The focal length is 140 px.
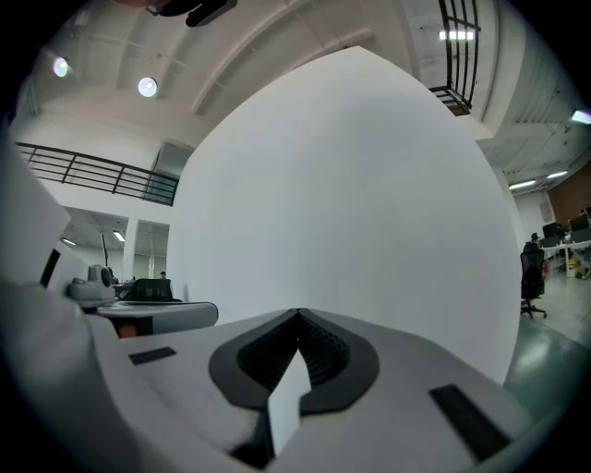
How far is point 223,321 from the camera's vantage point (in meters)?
0.559

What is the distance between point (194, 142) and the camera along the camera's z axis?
144.69 inches

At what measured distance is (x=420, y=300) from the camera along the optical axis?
0.183 meters
